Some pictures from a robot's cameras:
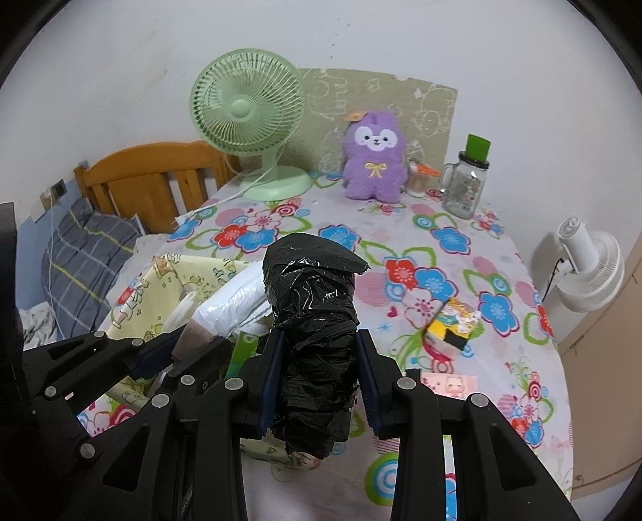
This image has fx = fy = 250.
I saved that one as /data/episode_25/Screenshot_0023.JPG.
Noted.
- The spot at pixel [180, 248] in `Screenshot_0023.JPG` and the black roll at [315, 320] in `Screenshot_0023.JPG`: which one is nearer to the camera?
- The black roll at [315, 320] in `Screenshot_0023.JPG`.
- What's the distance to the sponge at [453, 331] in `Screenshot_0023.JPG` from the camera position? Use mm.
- 254 mm.
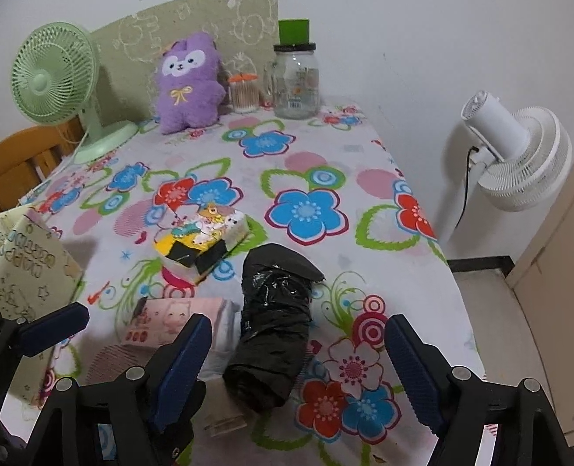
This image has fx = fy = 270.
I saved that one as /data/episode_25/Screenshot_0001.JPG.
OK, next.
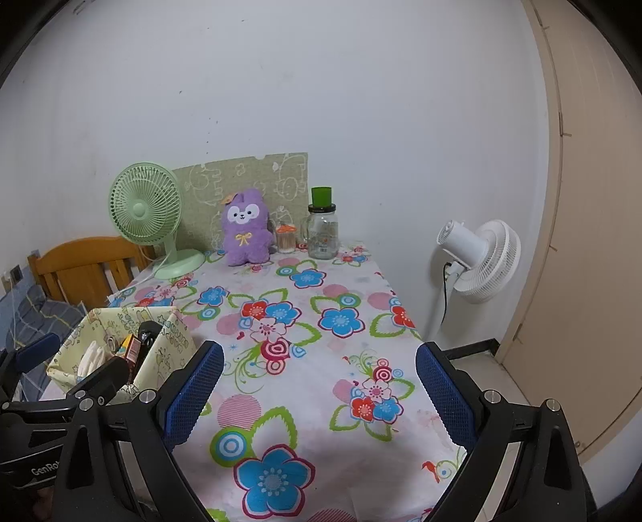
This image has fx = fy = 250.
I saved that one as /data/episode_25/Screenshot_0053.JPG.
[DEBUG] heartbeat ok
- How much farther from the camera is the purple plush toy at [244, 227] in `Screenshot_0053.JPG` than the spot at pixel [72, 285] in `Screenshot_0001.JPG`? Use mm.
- 428 mm.
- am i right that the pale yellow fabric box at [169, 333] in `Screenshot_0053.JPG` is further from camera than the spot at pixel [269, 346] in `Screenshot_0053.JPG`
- No.
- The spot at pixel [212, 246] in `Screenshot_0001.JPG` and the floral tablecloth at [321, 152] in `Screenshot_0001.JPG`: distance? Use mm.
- 219 mm.
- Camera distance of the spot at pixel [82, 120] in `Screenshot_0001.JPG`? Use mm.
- 546 mm.
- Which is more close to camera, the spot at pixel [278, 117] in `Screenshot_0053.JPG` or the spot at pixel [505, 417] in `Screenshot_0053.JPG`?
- The spot at pixel [505, 417] in `Screenshot_0053.JPG`.
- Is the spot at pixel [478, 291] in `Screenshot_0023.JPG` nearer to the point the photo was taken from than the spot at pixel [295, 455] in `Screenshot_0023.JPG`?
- No.
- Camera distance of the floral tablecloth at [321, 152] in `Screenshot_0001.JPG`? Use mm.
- 361 mm.
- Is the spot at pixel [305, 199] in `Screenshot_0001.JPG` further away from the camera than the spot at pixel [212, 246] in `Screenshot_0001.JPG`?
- Yes.
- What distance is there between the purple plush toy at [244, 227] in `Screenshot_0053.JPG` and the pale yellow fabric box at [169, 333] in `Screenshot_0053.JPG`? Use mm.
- 417 mm.
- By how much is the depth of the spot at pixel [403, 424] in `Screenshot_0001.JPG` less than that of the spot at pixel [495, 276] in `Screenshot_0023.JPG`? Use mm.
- 228 mm.
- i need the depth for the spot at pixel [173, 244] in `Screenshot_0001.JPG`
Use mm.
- 213 mm.
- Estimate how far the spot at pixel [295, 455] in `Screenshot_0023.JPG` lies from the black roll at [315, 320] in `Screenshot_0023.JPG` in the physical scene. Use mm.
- 81 mm.
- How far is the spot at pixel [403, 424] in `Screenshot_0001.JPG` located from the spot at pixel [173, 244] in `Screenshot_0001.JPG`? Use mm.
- 218 mm.
